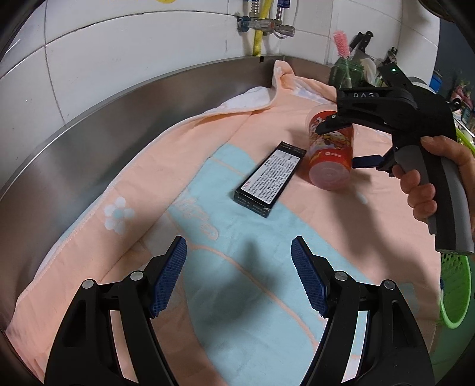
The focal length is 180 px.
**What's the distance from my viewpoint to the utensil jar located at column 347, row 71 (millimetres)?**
447 mm

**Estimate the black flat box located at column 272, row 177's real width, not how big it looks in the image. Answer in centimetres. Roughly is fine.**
4 cm

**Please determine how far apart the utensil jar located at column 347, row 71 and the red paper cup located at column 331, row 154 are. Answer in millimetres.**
522 mm

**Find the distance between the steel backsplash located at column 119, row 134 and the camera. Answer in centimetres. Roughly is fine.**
18 cm

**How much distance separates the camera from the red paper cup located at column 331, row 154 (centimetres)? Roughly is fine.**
19 cm

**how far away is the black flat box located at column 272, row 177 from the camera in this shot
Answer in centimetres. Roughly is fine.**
21 cm

